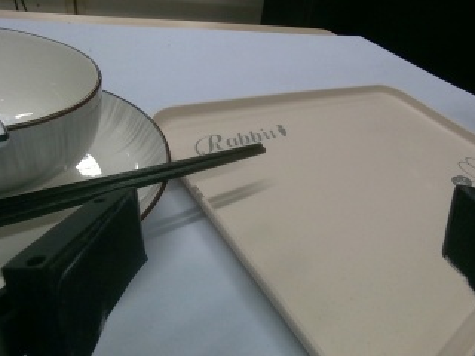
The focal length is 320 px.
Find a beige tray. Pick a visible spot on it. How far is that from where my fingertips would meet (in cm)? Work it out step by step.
Where the fingertips would meet: pixel (288, 199), depth ≈ 11.4 cm
Beige tray: pixel (327, 209), depth ≈ 24.4 cm
Ahead = object depth - fingertip depth = 24.4 - 11.4 = 13.0 cm
Right of the fingertips ≈ 4.0 cm
Down from the fingertips ≈ 1.7 cm
Total distance = √(ahead² + right² + down²) = √(13.0² + 4.0² + 1.7²) = 13.7 cm
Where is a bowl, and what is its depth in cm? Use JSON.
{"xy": [24, 88], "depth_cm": 18.9}
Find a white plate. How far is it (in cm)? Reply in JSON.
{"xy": [128, 147], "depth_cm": 22.2}
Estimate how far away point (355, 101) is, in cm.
41.8
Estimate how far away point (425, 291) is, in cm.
20.7
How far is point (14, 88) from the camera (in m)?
0.188
